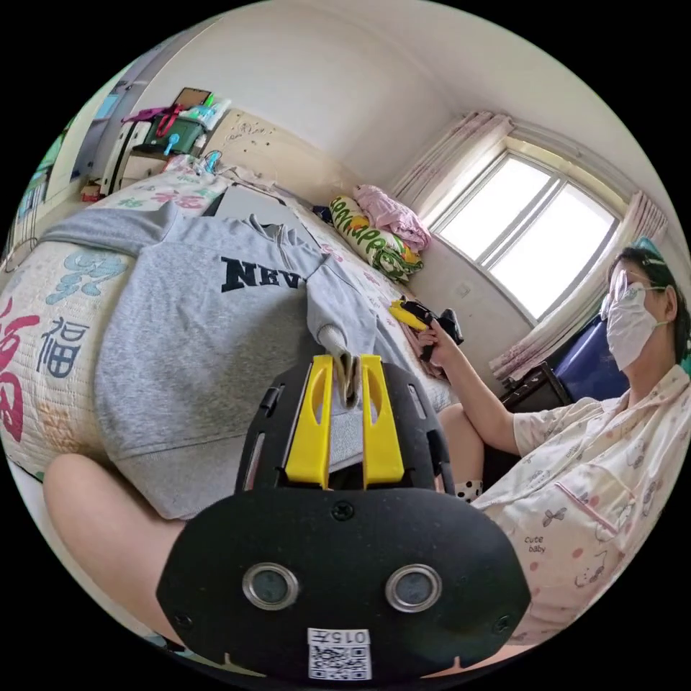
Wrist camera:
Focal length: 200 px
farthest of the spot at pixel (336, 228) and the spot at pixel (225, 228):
The spot at pixel (336, 228).
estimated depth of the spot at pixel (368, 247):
169 centimetres.
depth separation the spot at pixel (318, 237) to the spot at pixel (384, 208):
39 centimetres.
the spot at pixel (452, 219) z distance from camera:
203 centimetres.
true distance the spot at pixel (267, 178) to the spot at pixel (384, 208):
132 centimetres.
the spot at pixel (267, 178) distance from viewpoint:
160 centimetres.
